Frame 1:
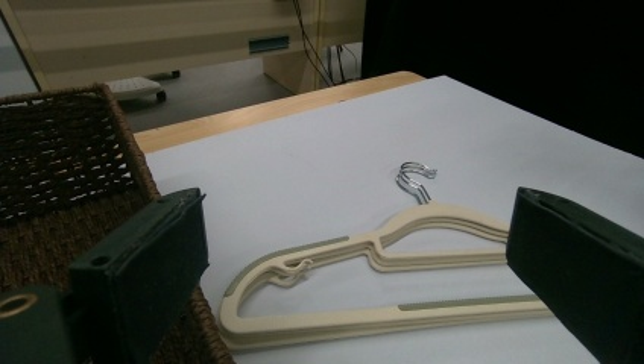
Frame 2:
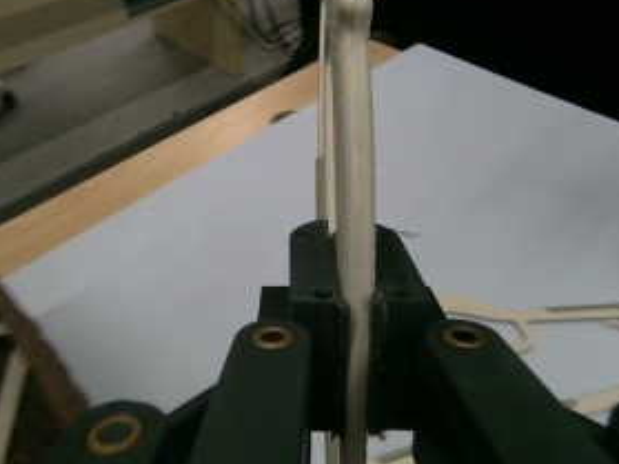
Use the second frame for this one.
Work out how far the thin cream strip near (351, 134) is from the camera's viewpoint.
7.9 cm
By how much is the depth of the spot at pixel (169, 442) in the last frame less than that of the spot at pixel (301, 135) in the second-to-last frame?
42.4 cm
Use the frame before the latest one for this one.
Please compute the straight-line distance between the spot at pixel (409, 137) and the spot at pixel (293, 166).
18.9 cm
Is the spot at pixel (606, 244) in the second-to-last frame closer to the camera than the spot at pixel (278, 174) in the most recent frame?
yep
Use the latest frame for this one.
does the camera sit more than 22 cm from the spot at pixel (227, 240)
yep
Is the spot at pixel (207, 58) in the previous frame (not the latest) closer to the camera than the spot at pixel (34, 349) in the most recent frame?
nope
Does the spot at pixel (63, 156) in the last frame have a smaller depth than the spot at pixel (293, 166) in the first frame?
nope
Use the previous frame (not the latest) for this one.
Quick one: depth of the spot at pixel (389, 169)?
43.1 cm
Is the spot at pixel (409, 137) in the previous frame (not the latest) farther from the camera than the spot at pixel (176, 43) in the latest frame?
nope
